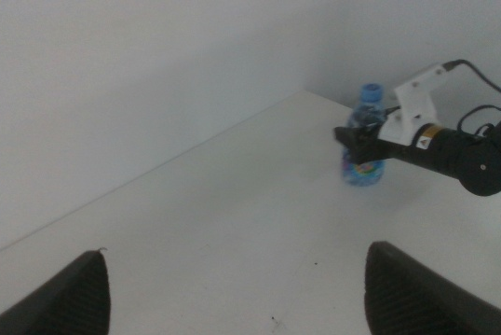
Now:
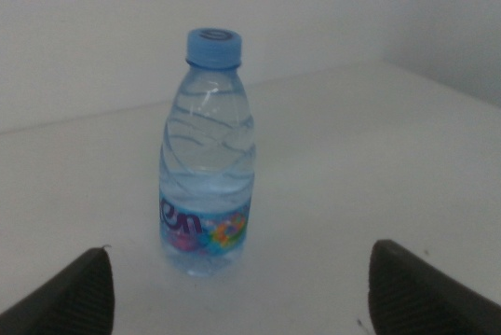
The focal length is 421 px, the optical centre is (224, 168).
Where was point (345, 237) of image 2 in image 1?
[272, 257]
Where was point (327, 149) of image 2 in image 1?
[262, 187]
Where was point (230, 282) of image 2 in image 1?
[204, 305]
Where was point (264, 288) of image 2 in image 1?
[224, 305]
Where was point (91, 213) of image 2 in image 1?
[117, 277]
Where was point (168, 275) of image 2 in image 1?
[169, 309]
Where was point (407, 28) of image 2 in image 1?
[320, 52]
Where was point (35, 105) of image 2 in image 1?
[61, 204]
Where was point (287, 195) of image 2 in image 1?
[236, 233]
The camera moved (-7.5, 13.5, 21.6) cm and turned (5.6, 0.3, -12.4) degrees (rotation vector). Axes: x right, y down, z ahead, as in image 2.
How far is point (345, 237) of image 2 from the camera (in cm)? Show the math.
Match in image 1: (272, 257)
Lens distortion: small
Without the rotation = (272, 257) rotated by (-5.6, -0.3, 12.4) degrees = (246, 309)
Parallax in x = 246 - 345 = -99 px
Pixels from centre = 246 - 224 = 22 px
Depth = (focal length * move right - pixels from centre * move ahead) / parallax = (421 * (-7.5) - 22 * 21.6) / (-99) = (-3157.5 - 475.2) / (-99) = -3632.7 / (-99) = 36.7 cm
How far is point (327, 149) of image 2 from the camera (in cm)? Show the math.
Match in image 1: (262, 187)
Lens distortion: small
Without the rotation = (262, 187) rotated by (-5.6, -0.3, 12.4) degrees = (251, 236)
Parallax in y = 236 - 149 = 87 px
Pixels from centre = 236 - 168 = 68 px
Depth = (focal length * move down - pixels from centre * move ahead) / parallax = (421 * 13.5 - 68 * 21.6) / 87 = (5683.5 - 1468.8) / 87 = 4214.7 / 87 = 48.4 cm
